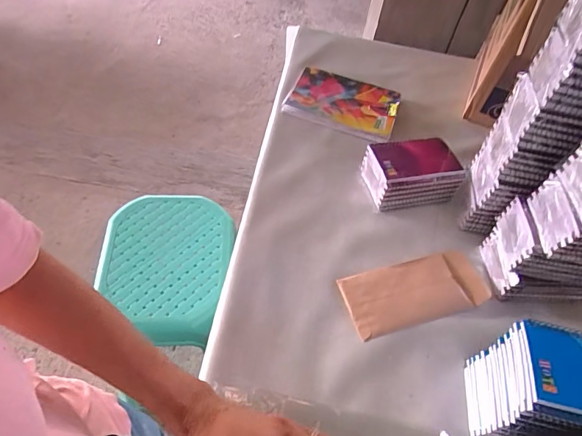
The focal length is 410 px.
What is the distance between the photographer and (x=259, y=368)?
1.587ft

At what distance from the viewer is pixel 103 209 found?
143.7cm

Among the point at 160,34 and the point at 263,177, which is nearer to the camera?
the point at 263,177

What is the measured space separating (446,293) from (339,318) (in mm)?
149

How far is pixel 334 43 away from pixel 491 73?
0.308m

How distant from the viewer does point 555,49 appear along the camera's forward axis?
0.447 m

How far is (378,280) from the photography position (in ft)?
1.832

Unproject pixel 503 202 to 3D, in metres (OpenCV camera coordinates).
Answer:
(0.284, -0.020, 0.555)

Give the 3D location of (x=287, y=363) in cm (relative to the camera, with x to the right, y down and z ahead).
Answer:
(-0.4, 17.3, 49.1)

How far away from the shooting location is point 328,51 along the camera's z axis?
0.824 meters

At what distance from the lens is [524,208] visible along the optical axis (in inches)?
20.60

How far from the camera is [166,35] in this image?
193.3 cm

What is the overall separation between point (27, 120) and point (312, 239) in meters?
1.565

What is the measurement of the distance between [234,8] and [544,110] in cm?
188.9

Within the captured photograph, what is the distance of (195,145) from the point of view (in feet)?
5.414

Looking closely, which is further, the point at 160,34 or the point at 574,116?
the point at 160,34

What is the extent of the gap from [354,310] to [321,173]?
0.770 feet

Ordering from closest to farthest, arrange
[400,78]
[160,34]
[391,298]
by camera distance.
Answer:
[391,298] < [400,78] < [160,34]

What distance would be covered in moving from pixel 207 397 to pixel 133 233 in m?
0.574

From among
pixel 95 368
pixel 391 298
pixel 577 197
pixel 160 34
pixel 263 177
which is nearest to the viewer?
pixel 95 368

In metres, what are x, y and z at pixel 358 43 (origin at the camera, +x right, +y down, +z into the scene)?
(0.138, -0.354, 0.837)

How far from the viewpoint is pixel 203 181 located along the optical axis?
1.591 meters
